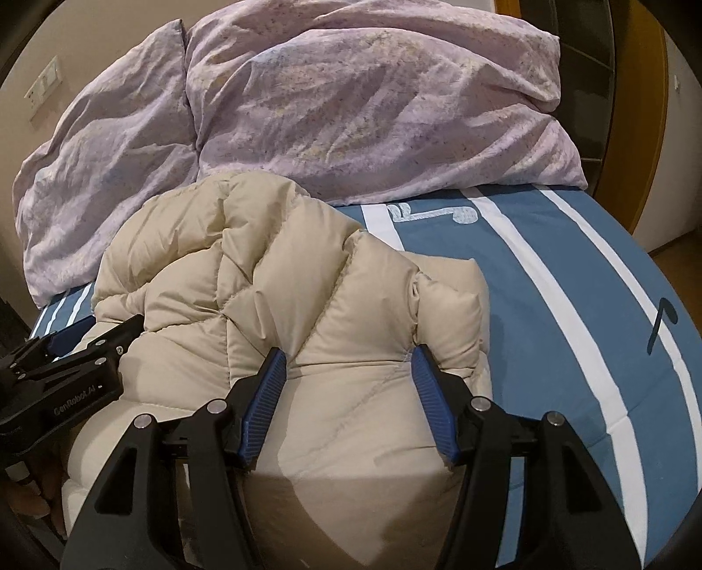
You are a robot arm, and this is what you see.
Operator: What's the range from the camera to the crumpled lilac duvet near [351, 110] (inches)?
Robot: 9.8
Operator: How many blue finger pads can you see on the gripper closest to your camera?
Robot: There are two blue finger pads.
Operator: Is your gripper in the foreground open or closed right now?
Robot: It's open.
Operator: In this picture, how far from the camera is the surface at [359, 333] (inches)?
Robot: 4.5
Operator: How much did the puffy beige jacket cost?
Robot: Can't tell from the photo.
